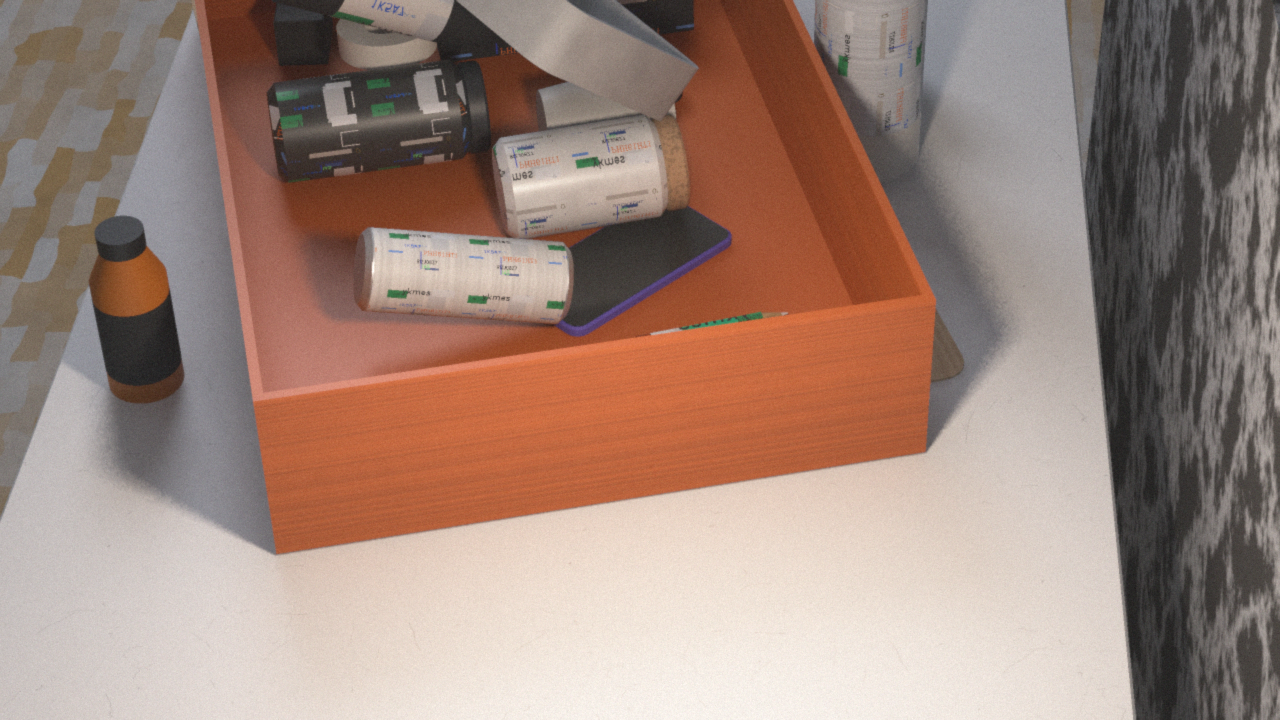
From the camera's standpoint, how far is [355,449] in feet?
4.921

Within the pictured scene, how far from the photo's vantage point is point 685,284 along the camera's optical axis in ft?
5.655

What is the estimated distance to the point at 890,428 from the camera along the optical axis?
157.8 centimetres

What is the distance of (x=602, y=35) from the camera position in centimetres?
161.3

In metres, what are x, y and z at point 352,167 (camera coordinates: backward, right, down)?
(-1.798, -0.199, -0.133)

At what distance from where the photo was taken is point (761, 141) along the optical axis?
72.73 inches

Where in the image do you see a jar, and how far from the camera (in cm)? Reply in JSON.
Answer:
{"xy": [590, 175], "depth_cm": 171.4}

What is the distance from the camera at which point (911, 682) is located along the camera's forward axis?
4.767 feet

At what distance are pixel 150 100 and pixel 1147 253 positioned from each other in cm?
177.3

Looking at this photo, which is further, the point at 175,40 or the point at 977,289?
the point at 175,40

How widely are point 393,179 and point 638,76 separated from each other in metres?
0.233

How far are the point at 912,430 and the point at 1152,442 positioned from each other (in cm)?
27.9

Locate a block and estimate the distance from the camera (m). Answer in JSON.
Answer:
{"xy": [302, 36], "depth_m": 1.917}

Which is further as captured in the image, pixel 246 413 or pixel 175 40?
pixel 175 40

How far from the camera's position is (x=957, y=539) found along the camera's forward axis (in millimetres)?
1540

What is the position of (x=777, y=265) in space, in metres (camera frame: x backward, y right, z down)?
(-1.737, 0.092, -0.063)

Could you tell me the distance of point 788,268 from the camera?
1.735 meters

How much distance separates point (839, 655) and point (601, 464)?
7.42 inches

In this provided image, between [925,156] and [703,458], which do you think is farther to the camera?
[925,156]
